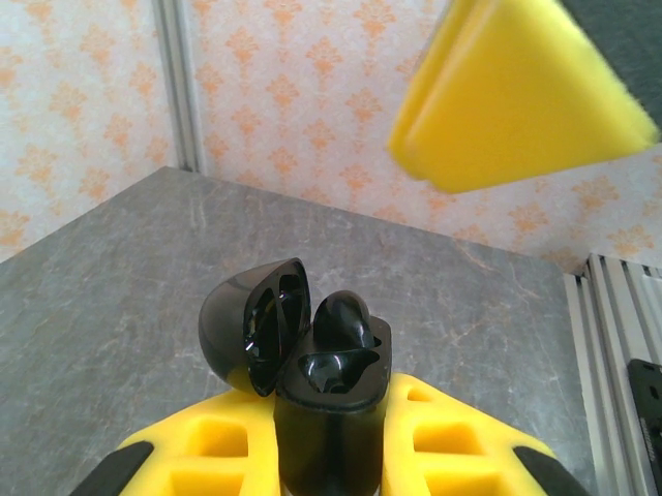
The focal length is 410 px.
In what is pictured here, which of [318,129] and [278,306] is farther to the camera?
[318,129]

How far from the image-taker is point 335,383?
7.9 cm

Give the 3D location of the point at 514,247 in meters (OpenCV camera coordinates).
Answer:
(0.309, -0.002, 0.664)

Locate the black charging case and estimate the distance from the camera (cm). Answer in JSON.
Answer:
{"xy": [329, 409], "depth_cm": 6.5}

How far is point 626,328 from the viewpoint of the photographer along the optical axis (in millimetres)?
498

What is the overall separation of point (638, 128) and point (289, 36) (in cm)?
64.4

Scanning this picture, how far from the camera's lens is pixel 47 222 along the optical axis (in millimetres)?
574

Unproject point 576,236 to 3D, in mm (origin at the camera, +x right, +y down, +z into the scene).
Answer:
(384, -20, 618)

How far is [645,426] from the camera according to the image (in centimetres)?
38.7

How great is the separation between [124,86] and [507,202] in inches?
24.72

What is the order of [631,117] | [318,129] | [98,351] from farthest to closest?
[318,129]
[98,351]
[631,117]

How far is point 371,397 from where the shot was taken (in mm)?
68

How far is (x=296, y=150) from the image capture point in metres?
0.722

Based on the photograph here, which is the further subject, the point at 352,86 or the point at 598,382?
the point at 352,86

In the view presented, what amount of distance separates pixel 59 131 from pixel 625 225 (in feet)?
2.668

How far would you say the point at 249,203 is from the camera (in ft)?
2.227

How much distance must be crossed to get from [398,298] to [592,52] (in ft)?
1.539

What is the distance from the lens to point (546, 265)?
23.33 inches
